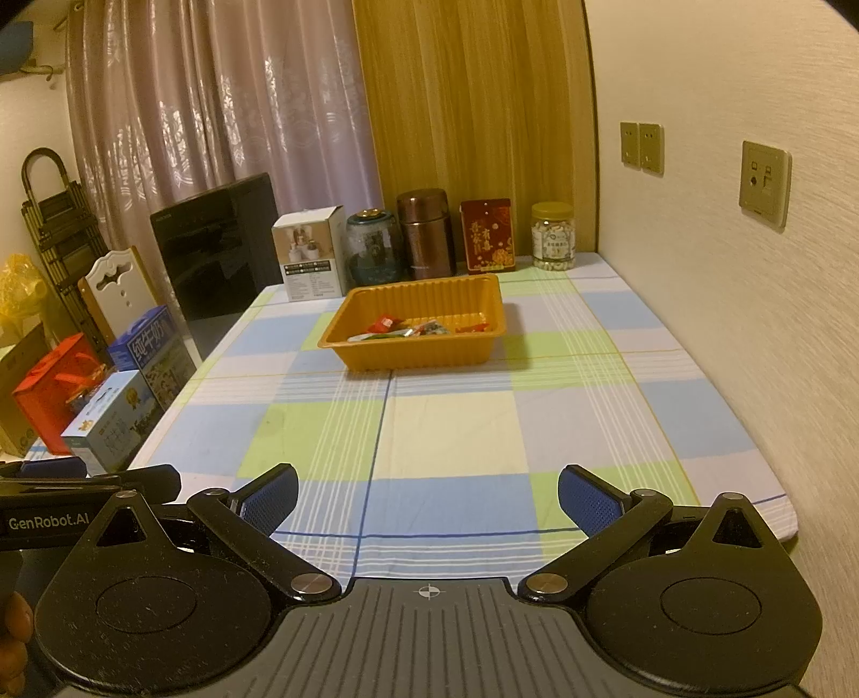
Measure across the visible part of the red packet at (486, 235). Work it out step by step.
Actual size ≈ 10.3 cm
Edge pixels: (464, 237), (512, 233)
Apparent size = √((512 − 464)² + (237 − 233)²) = 48 px
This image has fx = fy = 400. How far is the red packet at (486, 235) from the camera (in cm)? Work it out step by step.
Distance = focal length × actual size ÷ apparent size = 400 × 10.3 ÷ 48 = 85.8 cm
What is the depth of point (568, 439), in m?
0.44
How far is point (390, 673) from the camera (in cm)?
3.9
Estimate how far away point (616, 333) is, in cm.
60.7
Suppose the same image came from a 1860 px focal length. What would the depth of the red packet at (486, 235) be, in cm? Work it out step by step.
Distance = focal length × actual size ÷ apparent size = 1860 × 10.3 ÷ 48 = 399.1 cm
